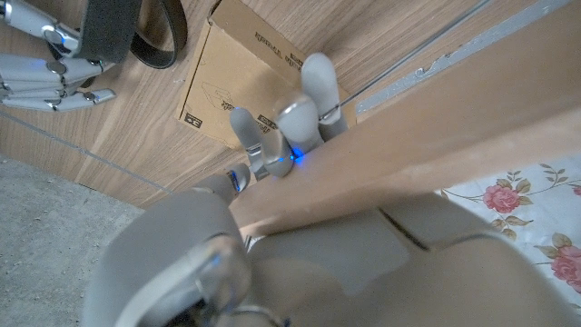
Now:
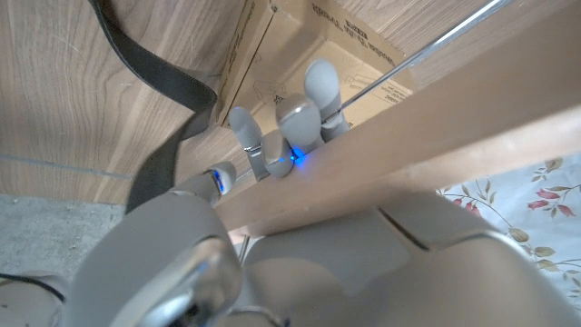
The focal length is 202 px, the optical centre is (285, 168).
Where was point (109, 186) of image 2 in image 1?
[91, 168]
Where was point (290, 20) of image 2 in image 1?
[224, 35]
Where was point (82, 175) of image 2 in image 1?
[68, 150]
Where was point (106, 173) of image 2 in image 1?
[90, 153]
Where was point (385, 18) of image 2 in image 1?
[332, 62]
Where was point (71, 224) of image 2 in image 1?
[45, 197]
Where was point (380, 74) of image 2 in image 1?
hidden
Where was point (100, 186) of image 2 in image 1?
[83, 166]
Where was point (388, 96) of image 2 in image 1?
hidden
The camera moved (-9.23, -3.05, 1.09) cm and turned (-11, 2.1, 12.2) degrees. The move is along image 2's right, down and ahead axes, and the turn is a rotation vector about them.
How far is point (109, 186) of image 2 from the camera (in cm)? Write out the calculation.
In image 1: (91, 168)
Lens distortion: small
With the camera's turn undone = (91, 168) rotated by (11, -2.1, -12.2) degrees = (77, 172)
Shift in x = 77 − 109 = -32 px
Pixels from centre = 77 − 285 = -208 px
Depth = (focal length × move right − pixels from centre × move ahead) ÷ shift = (202 × (-9.23) − (-208) × 1.09) ÷ (-32) = (-1864.46 − (-226.72)) ÷ (-32) = -1637.74 ÷ (-32) = 51.2 cm
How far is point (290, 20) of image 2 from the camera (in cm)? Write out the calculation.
In image 1: (224, 35)
Lens distortion: small, but non-square pixels can throw off triangulation
Estimated depth ≈ 14.9 cm
